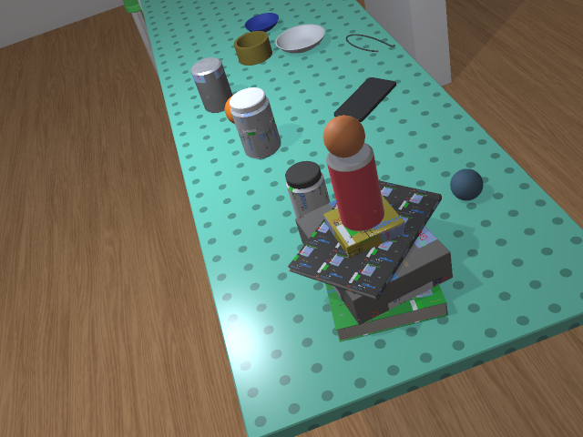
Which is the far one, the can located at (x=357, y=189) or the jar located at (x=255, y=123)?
the jar
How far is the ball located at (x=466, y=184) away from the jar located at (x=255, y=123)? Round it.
Looks like 44 centimetres.
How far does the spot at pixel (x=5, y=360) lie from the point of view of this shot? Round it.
The spot at pixel (x=5, y=360) sits about 197 centimetres away.
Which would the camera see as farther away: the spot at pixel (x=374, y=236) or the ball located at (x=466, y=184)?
The ball located at (x=466, y=184) is further away.
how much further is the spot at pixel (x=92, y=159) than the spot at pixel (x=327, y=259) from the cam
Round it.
Around 177 centimetres, I think.
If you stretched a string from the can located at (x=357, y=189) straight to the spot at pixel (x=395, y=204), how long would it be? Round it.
About 14 centimetres.
